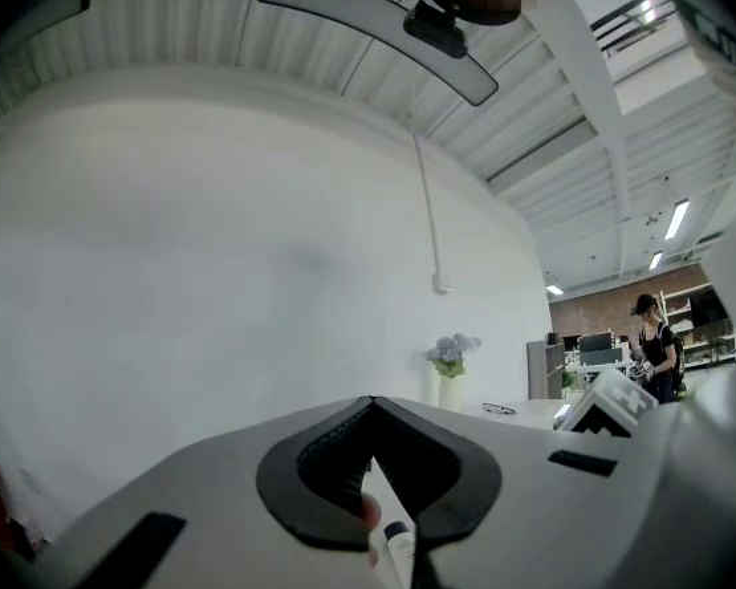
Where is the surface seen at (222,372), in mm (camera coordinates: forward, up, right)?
(450, -207, -392)

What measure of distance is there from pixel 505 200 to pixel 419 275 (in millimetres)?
1851

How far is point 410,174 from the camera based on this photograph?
3.451 feet

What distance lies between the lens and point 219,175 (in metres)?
0.554

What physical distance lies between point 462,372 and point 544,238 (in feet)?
10.727

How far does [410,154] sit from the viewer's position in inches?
44.11

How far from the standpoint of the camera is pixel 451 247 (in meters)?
1.057

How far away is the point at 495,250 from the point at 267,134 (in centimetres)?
159.6

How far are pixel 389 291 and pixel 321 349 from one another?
1.118 ft

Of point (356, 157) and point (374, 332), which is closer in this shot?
point (374, 332)

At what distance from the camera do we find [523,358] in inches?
48.57

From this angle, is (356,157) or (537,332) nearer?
(356,157)

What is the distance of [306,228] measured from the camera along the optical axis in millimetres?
671

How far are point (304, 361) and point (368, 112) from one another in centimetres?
149.9

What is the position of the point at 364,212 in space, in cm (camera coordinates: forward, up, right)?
(81.1, 34.5, -1.7)

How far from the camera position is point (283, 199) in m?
0.652

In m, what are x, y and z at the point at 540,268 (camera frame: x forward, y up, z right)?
(1.955, 0.320, 2.075)

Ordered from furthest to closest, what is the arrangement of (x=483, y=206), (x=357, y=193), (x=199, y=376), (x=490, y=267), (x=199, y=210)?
1. (x=483, y=206)
2. (x=490, y=267)
3. (x=357, y=193)
4. (x=199, y=210)
5. (x=199, y=376)

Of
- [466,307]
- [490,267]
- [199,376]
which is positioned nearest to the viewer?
[199,376]

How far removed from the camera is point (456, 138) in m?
1.285

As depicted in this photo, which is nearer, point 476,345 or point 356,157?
point 476,345

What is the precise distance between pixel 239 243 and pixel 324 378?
0.494 metres

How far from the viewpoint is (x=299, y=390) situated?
53.5 cm
